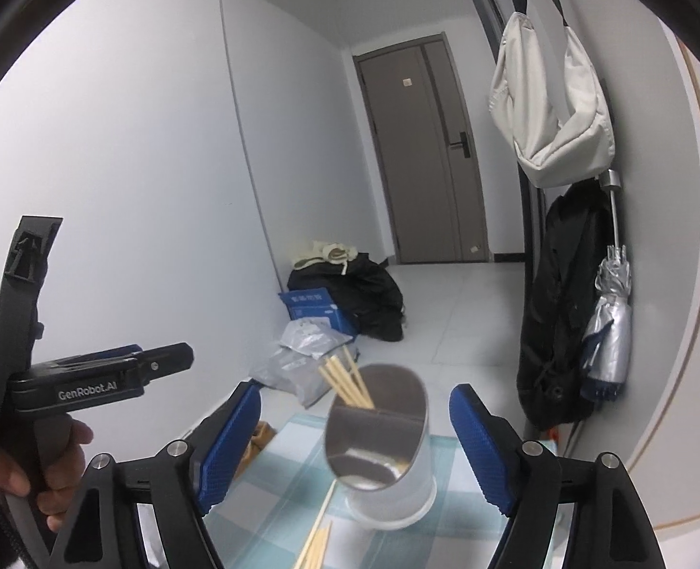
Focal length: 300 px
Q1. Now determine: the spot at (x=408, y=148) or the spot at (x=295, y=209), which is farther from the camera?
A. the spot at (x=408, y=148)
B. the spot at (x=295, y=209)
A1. A

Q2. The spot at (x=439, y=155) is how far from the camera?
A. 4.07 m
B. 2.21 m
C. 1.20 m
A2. B

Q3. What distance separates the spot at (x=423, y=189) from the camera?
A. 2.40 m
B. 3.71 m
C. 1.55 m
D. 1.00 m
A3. A

